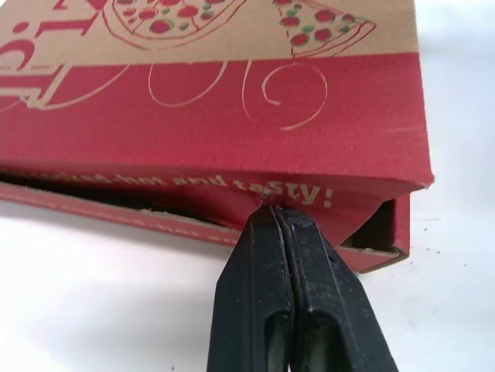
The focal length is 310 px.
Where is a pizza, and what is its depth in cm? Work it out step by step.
Location: (319, 29)
Edges: (285, 28), (374, 28)
Size in pixels = 374 - 285 = 89 px
Actual size ≈ 3.1 cm
Distance from the camera = focal length * actual size / size in pixels = 310 * 3.1 / 89 = 10.8 cm
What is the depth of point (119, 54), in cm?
12.5
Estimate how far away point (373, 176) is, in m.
0.074
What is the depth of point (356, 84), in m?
0.091
